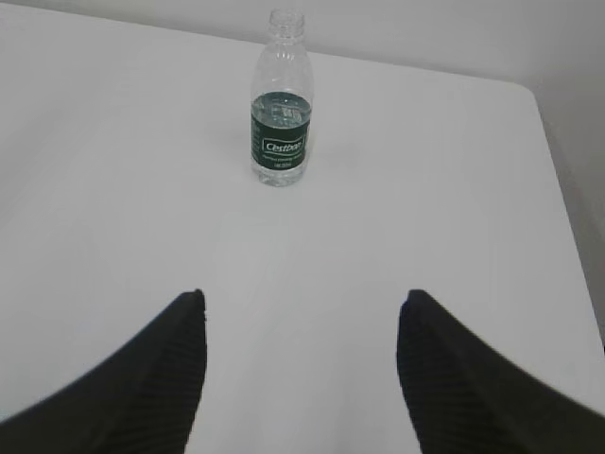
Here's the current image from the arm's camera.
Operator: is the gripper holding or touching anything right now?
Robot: no, its fingers are open and there's nothing between them.
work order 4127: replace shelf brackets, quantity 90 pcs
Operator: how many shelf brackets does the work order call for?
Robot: 90 pcs
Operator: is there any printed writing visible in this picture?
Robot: yes, there's white lettering printed on a green label.
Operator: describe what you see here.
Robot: a clear plastic bottle with a dark green label stands near the far edge of a plain white tabletop, with two dark gripper fingers poking in from the bottom.
Operator: Find the distance between the bottle at (282,103) and the camera. [inches] Leave out the unit.
Robot: 16.4
